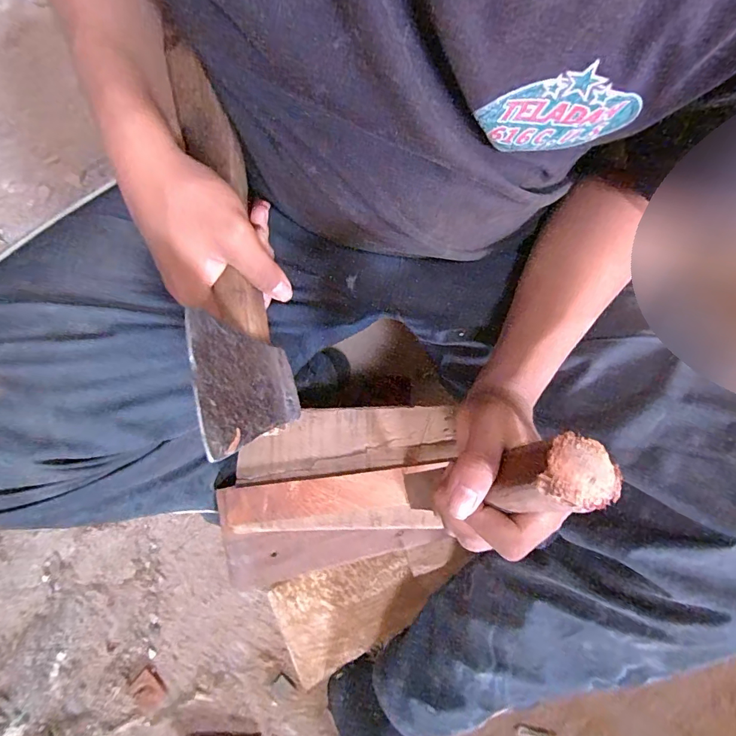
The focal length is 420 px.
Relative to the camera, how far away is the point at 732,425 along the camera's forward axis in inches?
11.87

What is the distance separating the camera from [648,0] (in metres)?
0.164

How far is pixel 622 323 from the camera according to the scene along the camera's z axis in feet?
1.096

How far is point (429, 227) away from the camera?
0.305m

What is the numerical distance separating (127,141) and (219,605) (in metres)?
0.596

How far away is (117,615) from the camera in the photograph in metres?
0.599

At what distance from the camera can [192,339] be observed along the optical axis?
0.693 ft

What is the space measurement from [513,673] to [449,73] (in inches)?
18.47

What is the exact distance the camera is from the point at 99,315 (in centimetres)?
26.7

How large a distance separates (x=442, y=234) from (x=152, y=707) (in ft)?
2.297

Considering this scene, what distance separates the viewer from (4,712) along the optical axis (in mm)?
573

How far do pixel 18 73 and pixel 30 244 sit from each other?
0.892 meters

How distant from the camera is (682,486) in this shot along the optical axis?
0.294m

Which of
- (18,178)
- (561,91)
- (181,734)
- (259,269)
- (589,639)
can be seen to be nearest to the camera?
(561,91)

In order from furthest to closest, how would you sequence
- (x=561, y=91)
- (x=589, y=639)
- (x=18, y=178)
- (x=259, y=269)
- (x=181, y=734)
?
(x=18, y=178) → (x=181, y=734) → (x=589, y=639) → (x=259, y=269) → (x=561, y=91)

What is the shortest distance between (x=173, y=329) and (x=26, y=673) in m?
0.636

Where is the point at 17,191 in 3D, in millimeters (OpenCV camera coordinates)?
(-646, -325, 777)

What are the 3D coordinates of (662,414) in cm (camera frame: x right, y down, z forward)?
(21.5, 3.4, 30.8)

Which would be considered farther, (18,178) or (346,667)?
(18,178)

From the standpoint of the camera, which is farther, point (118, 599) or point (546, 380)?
point (118, 599)

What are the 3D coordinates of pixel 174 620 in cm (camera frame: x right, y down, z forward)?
(-27.5, 35.9, 59.8)

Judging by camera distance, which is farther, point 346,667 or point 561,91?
point 346,667

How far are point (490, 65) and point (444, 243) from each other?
0.139 m
